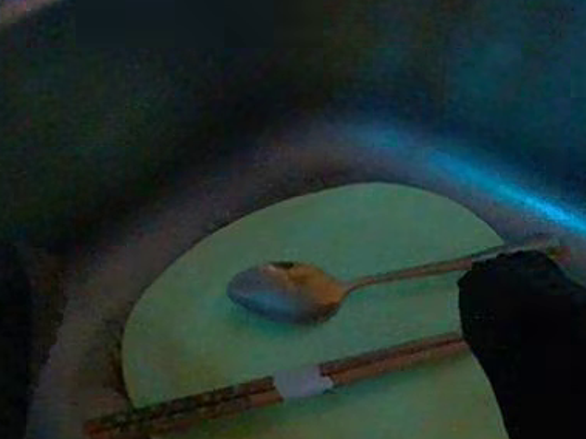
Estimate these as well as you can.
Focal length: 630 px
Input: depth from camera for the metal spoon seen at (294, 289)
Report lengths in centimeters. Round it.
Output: 32 cm.
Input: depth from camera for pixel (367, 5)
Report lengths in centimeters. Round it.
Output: 37 cm.
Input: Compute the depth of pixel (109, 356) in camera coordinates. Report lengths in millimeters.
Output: 305 mm.
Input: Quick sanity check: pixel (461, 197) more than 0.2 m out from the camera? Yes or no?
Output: Yes.
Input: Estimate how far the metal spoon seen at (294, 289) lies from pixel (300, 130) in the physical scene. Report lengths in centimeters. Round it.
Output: 13 cm.
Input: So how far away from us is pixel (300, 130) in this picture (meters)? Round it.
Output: 0.41 m.
